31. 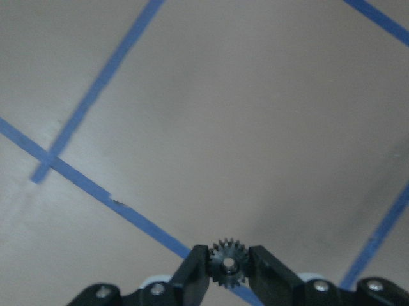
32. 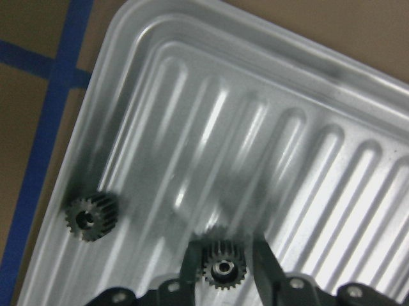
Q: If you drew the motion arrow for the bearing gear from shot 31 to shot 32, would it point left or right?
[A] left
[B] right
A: A
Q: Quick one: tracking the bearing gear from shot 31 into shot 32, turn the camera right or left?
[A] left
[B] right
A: A
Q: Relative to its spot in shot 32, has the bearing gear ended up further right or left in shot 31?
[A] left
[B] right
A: B
